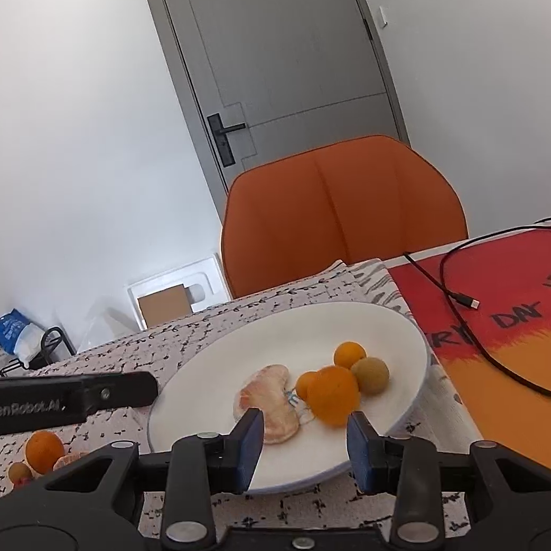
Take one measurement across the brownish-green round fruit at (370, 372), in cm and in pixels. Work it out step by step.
Real span ≈ 2.8 cm
Edges: (364, 357), (379, 393)
Span in the image = √((379 - 364)² + (393 - 357)²) = 39 px
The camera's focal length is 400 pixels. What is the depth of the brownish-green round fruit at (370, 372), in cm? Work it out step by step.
Depth = focal length × real span / span in the image = 400 × 2.8 / 39 = 28.7 cm
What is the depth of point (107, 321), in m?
1.65
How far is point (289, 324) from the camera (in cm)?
35.2
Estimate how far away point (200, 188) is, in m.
1.59
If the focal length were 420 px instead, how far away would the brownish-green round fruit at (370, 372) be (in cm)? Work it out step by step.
Depth = focal length × real span / span in the image = 420 × 2.8 / 39 = 30.2 cm
